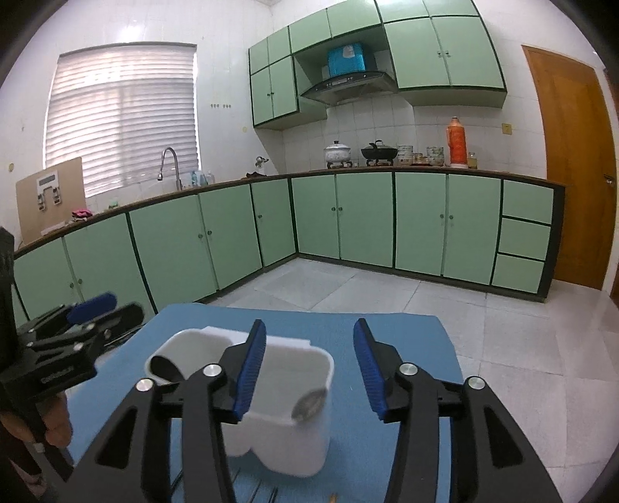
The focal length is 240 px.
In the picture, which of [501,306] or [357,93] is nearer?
[501,306]

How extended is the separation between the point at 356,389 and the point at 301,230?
1935mm

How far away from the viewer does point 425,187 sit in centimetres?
133.1

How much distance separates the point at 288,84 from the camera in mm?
1747

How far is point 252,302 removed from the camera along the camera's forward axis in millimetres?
1538

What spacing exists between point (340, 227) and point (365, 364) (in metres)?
1.822

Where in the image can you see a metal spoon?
(308, 404)

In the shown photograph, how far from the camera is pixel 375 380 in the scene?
7.7 centimetres

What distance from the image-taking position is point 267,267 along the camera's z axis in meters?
1.985

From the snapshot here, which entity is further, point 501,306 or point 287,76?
point 287,76

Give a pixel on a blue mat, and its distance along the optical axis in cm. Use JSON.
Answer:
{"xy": [418, 333], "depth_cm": 34.6}

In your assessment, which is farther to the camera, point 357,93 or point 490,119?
point 357,93

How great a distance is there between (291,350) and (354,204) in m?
1.658

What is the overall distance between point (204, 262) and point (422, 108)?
2117mm

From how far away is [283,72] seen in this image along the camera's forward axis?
1716 mm

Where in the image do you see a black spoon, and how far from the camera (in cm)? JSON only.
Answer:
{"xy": [165, 368], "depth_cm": 16.6}

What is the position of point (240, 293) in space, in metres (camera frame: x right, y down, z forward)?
(-0.505, 0.220, 1.675)

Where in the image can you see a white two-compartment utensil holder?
(286, 410)

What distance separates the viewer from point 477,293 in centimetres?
128.4

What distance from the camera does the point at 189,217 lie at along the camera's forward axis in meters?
1.351

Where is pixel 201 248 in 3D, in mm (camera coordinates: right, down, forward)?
(-711, -97, 1455)
